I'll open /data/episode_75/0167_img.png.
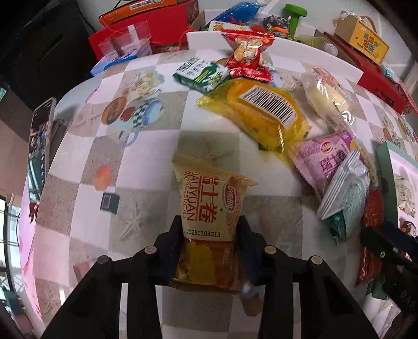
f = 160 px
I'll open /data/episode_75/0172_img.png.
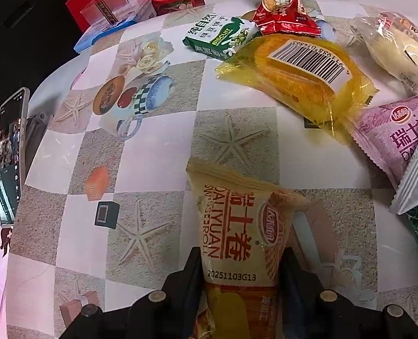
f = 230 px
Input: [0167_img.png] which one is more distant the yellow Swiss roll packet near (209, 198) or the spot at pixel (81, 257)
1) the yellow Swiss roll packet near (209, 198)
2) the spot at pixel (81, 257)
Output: 2) the spot at pixel (81, 257)
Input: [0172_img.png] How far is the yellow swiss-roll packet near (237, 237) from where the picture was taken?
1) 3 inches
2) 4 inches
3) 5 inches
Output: 2) 4 inches
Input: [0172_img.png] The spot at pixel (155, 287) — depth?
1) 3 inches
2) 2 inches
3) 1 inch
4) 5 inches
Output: 4) 5 inches
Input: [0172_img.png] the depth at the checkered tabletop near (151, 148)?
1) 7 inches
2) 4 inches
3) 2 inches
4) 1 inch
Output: 1) 7 inches
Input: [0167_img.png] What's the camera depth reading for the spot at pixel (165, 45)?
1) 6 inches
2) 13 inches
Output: 2) 13 inches
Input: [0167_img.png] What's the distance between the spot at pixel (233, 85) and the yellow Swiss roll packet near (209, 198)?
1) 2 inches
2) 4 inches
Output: 2) 4 inches
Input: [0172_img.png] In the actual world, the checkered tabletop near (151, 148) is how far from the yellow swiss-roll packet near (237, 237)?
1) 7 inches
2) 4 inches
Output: 2) 4 inches
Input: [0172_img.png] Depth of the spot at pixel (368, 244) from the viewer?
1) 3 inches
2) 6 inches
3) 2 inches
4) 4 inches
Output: 4) 4 inches
